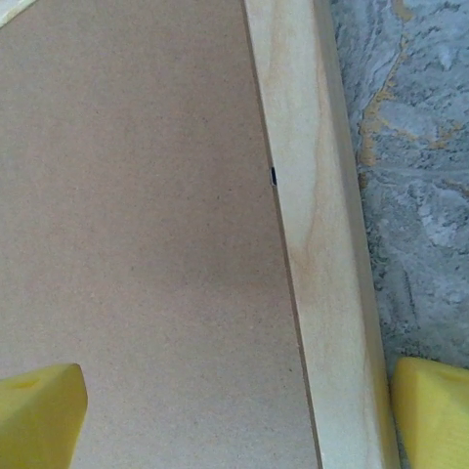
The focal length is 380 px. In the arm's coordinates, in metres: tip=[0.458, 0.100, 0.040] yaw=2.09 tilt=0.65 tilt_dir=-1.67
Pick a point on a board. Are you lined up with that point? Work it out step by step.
Board: pixel (115, 225)
Where the gripper would land if lowered straight down: (291, 339)
Gap right in the picture ≈ -0.076 m
Gap up in the picture ≈ 0.035 m
Picture right, in the arm's axes = (cos(yaw), sin(yaw)) = (cos(2.09), sin(2.09)) = (-0.496, 0.868)
Picture up, in the arm's axes = (-sin(yaw), cos(yaw)) = (-0.868, -0.496)
Move = gap right × picture right + gap up × picture up = -0.076 × (-0.496, 0.868) + 0.035 × (-0.868, -0.496) = (0.007, -0.083) m
Goal = tip + move = (0.458, 0.100) + (0.007, -0.083) = (0.465, 0.017) m
Distance to move = √(0.007² + (-0.083)²) = 0.083 m
Lined up (within 0.02 m)? 0.083 ≥ 0.02, so no
